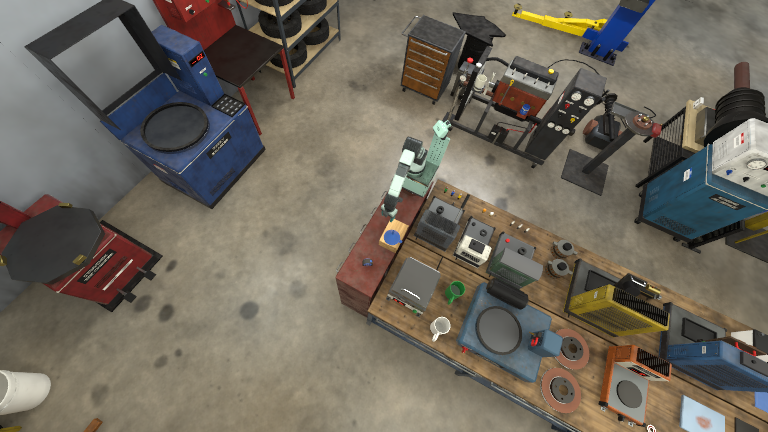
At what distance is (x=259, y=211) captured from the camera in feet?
10.902

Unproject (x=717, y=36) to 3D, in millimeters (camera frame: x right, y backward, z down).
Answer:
(5684, -5385, -3059)

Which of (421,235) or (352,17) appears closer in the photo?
(421,235)

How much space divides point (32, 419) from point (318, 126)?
11.720 feet

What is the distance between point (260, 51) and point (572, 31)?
4.741m

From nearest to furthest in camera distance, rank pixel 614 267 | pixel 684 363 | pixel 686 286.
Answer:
pixel 684 363 < pixel 614 267 < pixel 686 286

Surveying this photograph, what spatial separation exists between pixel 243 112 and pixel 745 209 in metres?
4.706

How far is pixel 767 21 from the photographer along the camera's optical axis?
571.6 cm

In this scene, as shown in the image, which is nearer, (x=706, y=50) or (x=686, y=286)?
(x=686, y=286)

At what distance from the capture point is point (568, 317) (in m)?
2.160

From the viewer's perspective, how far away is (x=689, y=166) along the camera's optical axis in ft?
10.292

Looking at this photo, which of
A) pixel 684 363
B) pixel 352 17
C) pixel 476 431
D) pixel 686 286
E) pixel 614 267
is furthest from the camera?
pixel 352 17

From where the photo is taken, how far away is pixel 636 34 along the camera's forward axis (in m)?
5.229

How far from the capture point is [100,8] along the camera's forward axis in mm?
2177

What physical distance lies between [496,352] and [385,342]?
1.198 m

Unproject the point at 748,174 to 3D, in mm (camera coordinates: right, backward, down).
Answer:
(3106, -2692, -354)

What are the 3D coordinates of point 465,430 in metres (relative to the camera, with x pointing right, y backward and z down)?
(0.673, -2.610, 1.772)

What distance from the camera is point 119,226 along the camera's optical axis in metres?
3.136

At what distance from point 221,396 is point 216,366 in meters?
0.239

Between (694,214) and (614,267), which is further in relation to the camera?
(694,214)

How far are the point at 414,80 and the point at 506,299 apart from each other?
3000 mm

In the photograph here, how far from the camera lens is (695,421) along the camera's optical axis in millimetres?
1957

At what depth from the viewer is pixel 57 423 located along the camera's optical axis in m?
2.425
